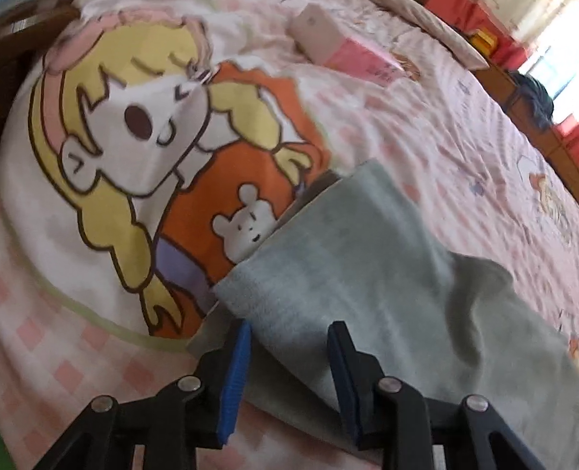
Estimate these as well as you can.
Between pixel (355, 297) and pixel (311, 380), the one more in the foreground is pixel (311, 380).
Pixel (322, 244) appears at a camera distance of sixteen centimetres.
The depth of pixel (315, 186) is eighteen centimetres.
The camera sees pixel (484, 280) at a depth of seventeen centimetres.
